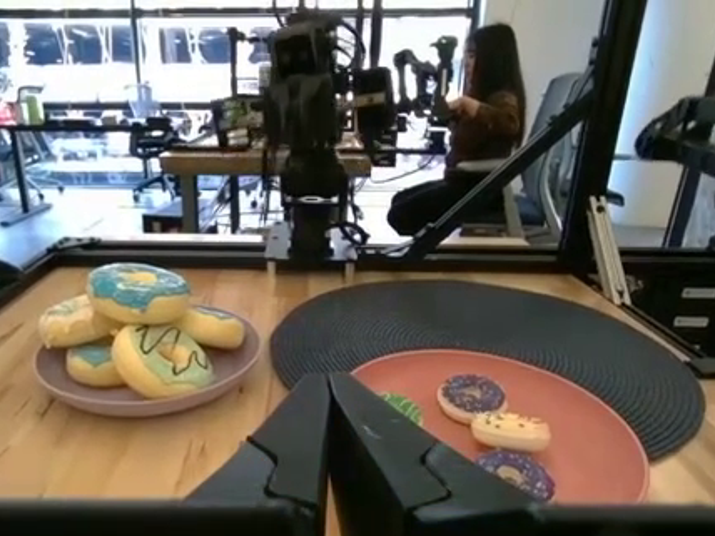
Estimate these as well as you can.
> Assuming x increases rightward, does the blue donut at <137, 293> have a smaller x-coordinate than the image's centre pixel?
Yes.
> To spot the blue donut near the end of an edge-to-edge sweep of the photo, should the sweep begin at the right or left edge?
Right.
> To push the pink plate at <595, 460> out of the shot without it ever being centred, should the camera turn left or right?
Left.
